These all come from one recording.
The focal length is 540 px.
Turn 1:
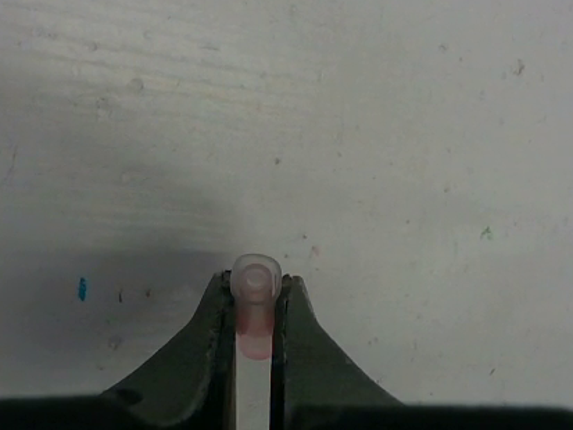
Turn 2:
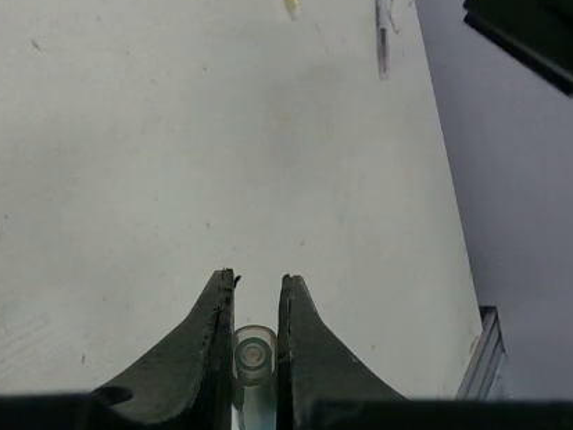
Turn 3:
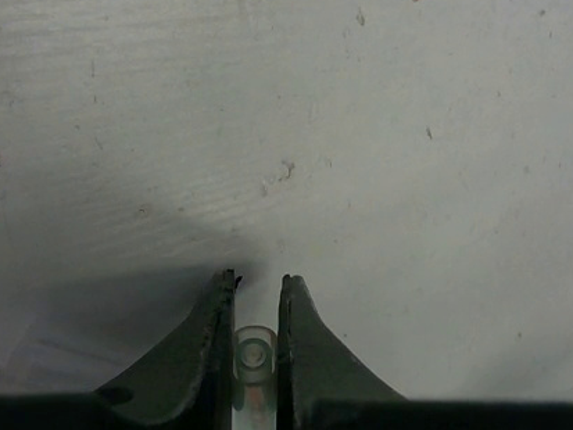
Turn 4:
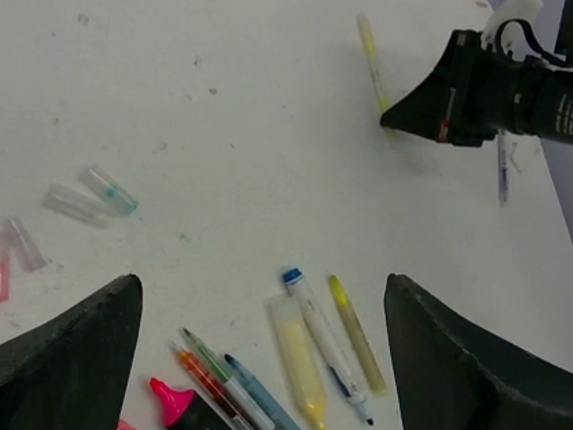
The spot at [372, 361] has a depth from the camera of 0.447 m.
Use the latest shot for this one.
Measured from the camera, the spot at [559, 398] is 0.068 m away.
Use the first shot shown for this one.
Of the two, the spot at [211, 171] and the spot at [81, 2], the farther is the spot at [211, 171].
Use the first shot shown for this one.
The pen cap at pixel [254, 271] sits 0.135 m from the camera.
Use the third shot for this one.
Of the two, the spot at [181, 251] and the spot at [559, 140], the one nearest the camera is the spot at [181, 251].
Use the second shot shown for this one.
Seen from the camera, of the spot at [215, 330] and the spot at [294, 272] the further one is the spot at [294, 272].
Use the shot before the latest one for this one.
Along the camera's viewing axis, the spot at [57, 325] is 0.129 m out.
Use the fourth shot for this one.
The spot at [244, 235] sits 0.413 m from the camera.
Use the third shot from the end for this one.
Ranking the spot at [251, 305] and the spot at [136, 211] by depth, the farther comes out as the spot at [136, 211].
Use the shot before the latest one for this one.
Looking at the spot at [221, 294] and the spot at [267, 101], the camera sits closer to the spot at [221, 294].
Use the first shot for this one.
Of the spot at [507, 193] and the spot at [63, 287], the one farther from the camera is the spot at [507, 193].
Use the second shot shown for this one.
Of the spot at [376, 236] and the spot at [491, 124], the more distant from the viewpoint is the spot at [491, 124].
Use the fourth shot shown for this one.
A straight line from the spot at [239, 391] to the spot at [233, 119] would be 0.207 m long.
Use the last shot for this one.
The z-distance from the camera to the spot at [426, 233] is 0.544 m.
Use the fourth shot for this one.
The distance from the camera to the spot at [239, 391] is 0.367 m.
